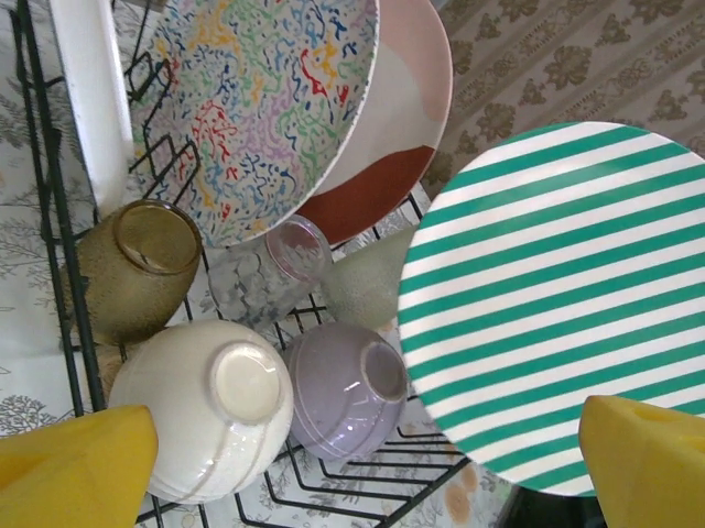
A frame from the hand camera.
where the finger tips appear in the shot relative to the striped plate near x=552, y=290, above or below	below
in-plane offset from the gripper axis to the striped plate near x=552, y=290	12.8 cm to the right, 6.8 cm down
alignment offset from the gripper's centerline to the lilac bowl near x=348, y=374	0.8 cm to the left, 13.8 cm down
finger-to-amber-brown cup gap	18.0 cm
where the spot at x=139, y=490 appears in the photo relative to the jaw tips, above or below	below
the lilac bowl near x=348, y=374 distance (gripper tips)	22.7 cm
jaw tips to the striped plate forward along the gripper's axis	18.0 cm
